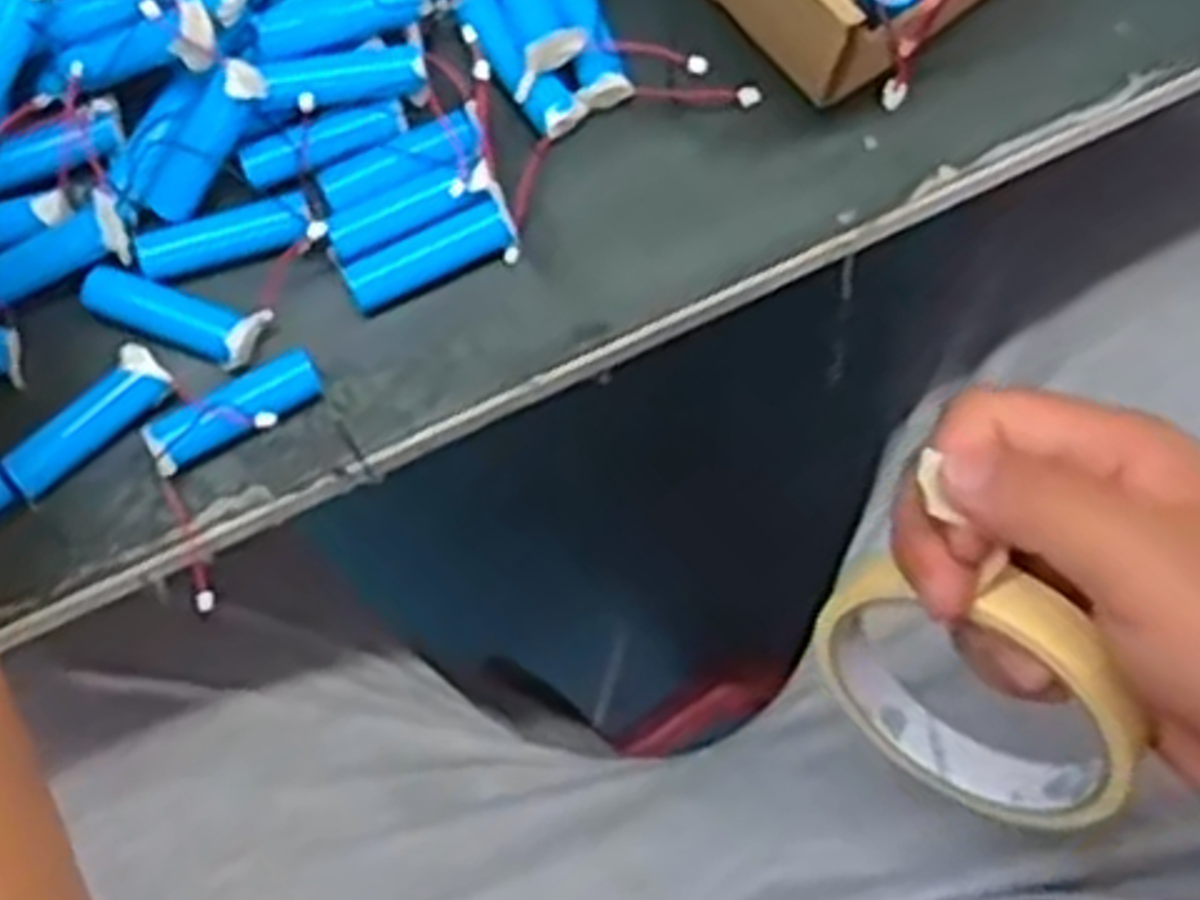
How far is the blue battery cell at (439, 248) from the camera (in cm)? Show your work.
Edges: (347, 294), (512, 219)
Real size ~ 5.2 cm
Size in the image = sqrt((512 - 347)**2 + (294 - 219)**2) = 181 px
Focal length ~ 1570 px
Depth = focal length * real size / size in the image = 1570 * 5.2 / 181 = 45.1 cm
